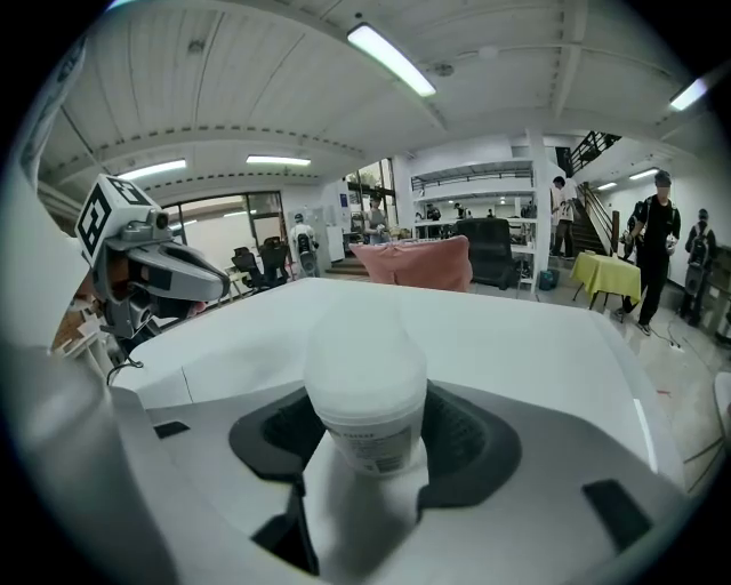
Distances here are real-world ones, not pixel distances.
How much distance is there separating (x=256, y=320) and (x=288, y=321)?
9.5 centimetres

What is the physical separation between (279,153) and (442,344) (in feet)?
15.372

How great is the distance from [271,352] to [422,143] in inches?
174.06

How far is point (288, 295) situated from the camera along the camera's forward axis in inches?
18.77

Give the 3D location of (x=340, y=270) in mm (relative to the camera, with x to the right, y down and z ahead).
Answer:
(-820, -726, 4842)

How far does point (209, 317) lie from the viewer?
0.402m

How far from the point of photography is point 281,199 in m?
4.444

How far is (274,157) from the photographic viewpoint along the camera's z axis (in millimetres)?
2437

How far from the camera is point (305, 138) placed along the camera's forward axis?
8.442ft

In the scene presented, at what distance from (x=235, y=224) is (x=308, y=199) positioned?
7.673 ft

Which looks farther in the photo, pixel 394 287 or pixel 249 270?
pixel 249 270

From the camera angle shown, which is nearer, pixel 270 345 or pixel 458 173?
pixel 270 345

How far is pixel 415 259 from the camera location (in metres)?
0.789

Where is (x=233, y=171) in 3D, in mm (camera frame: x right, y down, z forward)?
(-3310, -3012, 3035)

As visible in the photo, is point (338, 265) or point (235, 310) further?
point (338, 265)

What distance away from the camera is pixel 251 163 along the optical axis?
2998mm

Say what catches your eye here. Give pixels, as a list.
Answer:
- cotton swab container (366, 400)

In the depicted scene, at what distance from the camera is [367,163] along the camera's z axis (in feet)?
12.418
